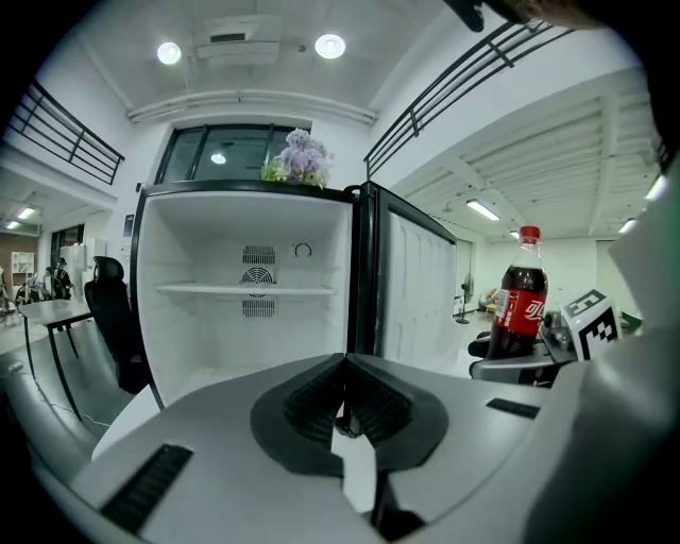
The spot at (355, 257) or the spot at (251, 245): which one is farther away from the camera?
spot at (251, 245)
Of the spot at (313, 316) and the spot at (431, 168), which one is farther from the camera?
spot at (431, 168)
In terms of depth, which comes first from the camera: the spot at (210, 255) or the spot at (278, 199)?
spot at (278, 199)
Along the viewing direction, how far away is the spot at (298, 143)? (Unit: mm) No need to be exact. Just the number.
235
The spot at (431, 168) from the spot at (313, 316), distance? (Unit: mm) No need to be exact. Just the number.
2192
